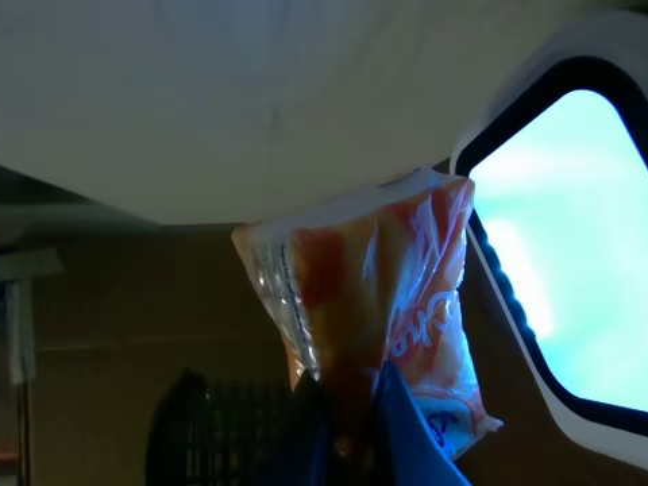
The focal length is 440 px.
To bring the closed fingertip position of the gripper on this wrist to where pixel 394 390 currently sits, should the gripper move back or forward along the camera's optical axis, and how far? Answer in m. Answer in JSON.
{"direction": "back", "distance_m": 0.017}

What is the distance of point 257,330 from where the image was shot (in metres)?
0.863

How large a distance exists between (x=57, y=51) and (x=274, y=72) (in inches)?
3.39

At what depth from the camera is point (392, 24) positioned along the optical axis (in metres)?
0.152

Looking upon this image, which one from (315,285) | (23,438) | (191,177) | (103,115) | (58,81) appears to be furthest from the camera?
(23,438)

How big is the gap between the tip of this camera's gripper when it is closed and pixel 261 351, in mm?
795

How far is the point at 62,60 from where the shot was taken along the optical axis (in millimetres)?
186

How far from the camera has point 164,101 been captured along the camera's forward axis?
23.0 cm

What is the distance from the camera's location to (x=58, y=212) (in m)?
0.850

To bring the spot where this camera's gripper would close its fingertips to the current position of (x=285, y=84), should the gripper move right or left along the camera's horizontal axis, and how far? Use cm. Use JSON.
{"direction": "left", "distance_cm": 2.2}

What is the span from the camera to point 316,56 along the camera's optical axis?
6.93 inches

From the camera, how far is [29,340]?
83.1 centimetres

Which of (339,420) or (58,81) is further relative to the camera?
(58,81)

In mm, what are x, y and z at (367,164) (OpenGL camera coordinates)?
(37, 66, -364)

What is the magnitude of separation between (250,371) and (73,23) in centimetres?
77.1

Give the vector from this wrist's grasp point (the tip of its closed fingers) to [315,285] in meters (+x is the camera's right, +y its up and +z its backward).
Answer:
(-0.006, 0.027, 0.017)

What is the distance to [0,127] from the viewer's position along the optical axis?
0.268 metres

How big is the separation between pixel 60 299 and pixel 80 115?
2.348 feet

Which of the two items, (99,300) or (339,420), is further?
(99,300)

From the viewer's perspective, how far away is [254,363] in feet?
2.810

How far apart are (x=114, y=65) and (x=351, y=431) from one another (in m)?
0.181

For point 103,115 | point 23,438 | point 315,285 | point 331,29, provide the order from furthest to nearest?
point 23,438, point 103,115, point 331,29, point 315,285

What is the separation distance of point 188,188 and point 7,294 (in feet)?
1.887

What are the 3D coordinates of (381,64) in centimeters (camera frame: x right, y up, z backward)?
(2.4, 7.5, -18.2)

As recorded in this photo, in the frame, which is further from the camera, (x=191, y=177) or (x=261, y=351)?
(x=261, y=351)

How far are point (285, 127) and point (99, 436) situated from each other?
80.6cm

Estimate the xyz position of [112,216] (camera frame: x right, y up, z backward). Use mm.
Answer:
(-405, 51, -859)
